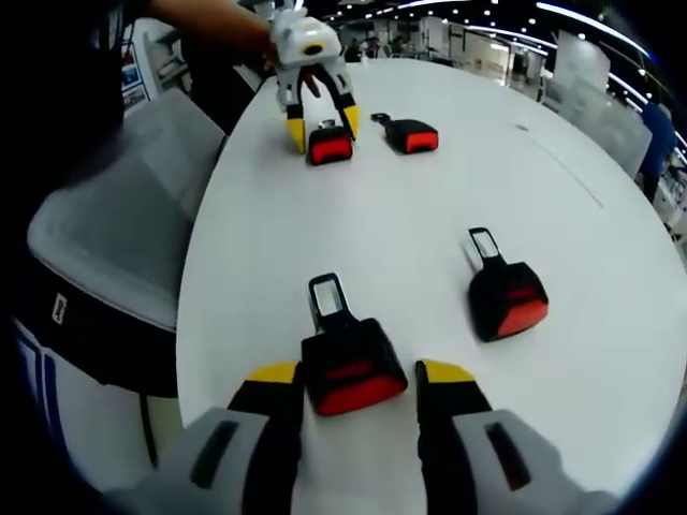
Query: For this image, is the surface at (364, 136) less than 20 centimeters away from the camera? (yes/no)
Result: No.
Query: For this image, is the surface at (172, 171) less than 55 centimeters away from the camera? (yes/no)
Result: Yes.
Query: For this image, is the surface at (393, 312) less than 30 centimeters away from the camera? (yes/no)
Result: Yes.
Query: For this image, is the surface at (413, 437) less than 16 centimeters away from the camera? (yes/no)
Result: Yes.
